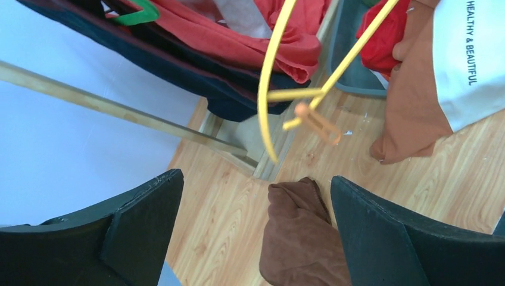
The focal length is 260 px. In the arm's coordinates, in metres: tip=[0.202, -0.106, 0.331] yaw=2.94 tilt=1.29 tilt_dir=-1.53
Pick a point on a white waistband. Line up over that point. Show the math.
White waistband: at (470, 53)
Going straight down, the gripper lands at: (393, 215)
Gap right in the picture ≈ 0.128 m
Gap up in the picture ≈ 0.172 m
Picture right, in the arm's axes = (cos(yaw), sin(yaw)) = (cos(2.94), sin(2.94)) = (-0.980, 0.200)
Picture up, in the arm's axes = (-sin(yaw), cos(yaw)) = (-0.200, -0.980)
Move = gap right × picture right + gap up × picture up = 0.128 × (-0.980, 0.200) + 0.172 × (-0.200, -0.980) = (-0.160, -0.143) m
Goal = tip + move = (0.202, -0.106) + (-0.160, -0.143) = (0.042, -0.249) m
Distance to move = √((-0.160)² + (-0.143)²) = 0.215 m
Lined up before the move (within 0.02 m)? 0.215 ≥ 0.02, so no
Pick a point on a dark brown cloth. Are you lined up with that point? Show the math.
Dark brown cloth: at (304, 239)
Going straight down, the gripper lands at: (393, 215)
Gap right in the picture ≈ -0.123 m
Gap up in the picture ≈ -0.036 m
Picture right, in the arm's axes = (cos(yaw), sin(yaw)) = (cos(2.94), sin(2.94)) = (-0.980, 0.200)
Picture up, in the arm's axes = (-sin(yaw), cos(yaw)) = (-0.200, -0.980)
Move = gap right × picture right + gap up × picture up = -0.123 × (-0.980, 0.200) + (-0.036) × (-0.200, -0.980) = (0.128, 0.011) m
Goal = tip + move = (0.202, -0.106) + (0.128, 0.011) = (0.330, -0.095) m
Distance to move = √(0.128² + 0.011²) = 0.128 m
Lined up (within 0.02 m)? 0.128 ≥ 0.02, so no
